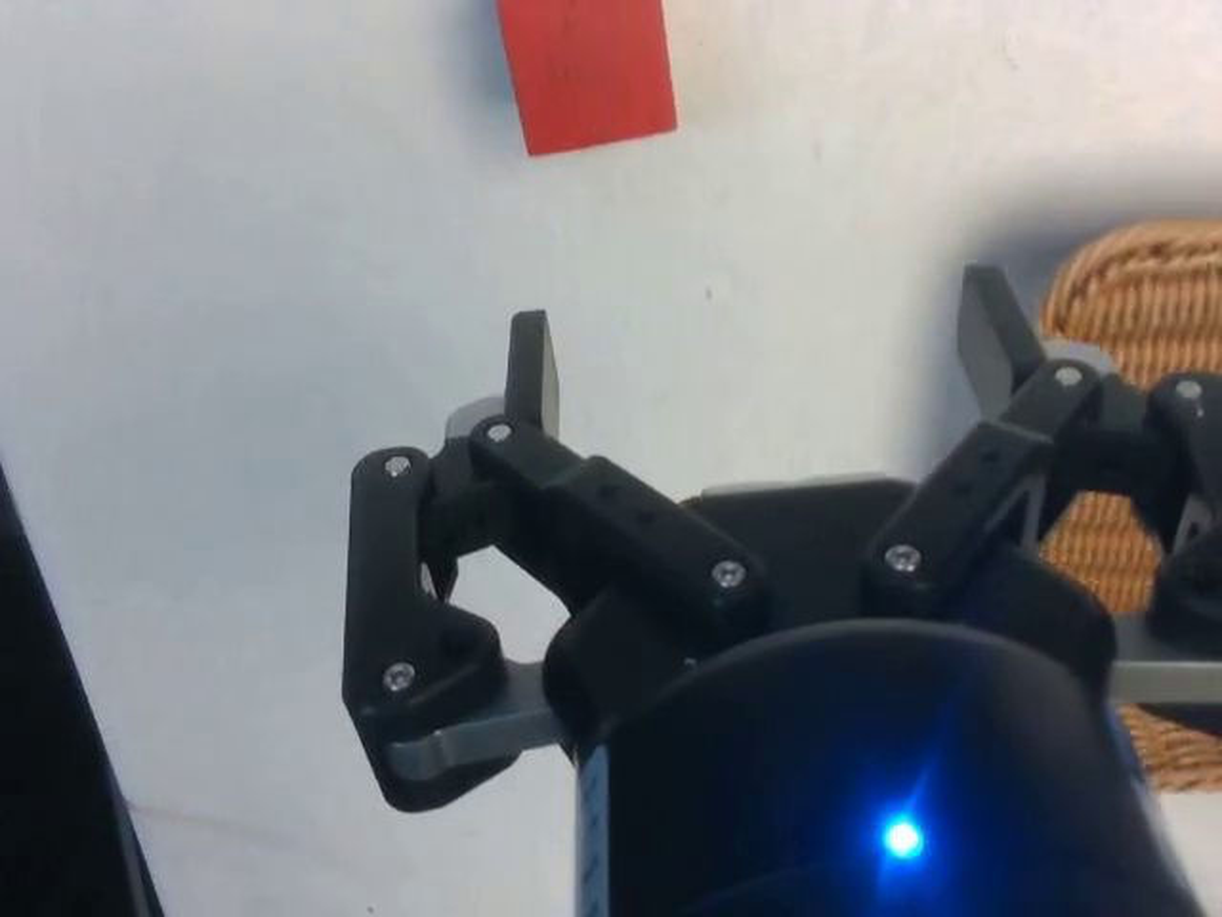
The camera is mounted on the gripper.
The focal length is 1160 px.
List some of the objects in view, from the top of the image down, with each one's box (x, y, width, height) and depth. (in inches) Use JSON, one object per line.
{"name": "red block", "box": [498, 0, 178, 155], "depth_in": 13.9}
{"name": "brown wicker basket", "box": [1041, 222, 181, 569], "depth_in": 17.8}

